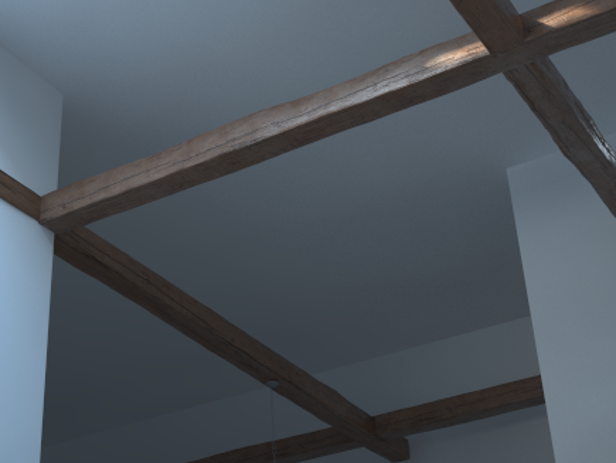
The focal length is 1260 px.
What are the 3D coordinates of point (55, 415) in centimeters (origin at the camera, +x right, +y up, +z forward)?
(-184, -134, 916)

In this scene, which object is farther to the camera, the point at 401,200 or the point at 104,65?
the point at 401,200

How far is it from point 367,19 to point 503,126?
1124mm

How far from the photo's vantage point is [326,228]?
6995mm

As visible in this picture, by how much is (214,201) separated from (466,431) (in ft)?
7.92

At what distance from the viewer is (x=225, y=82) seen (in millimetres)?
5775

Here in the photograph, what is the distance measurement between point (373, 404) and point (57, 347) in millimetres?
2108

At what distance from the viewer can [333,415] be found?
24.2 feet

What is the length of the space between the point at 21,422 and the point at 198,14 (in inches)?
73.0

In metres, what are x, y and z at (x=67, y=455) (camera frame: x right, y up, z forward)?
(-1.83, -1.70, 9.55)

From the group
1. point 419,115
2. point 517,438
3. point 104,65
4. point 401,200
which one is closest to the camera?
point 104,65

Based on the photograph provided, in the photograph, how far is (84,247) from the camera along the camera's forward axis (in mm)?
5567

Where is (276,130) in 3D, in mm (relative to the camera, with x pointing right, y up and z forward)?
(-121, 390, 4846)

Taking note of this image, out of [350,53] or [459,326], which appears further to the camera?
[459,326]

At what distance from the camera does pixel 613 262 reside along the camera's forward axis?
19.8 feet

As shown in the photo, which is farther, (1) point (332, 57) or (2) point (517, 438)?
(2) point (517, 438)

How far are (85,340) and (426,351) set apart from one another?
2.23 metres

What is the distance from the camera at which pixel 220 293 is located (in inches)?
300

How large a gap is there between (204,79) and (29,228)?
110cm

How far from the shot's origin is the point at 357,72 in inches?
227

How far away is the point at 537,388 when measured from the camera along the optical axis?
7351mm

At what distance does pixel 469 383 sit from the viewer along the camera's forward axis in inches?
319

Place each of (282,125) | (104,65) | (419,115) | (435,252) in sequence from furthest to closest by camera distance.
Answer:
(435,252)
(419,115)
(104,65)
(282,125)
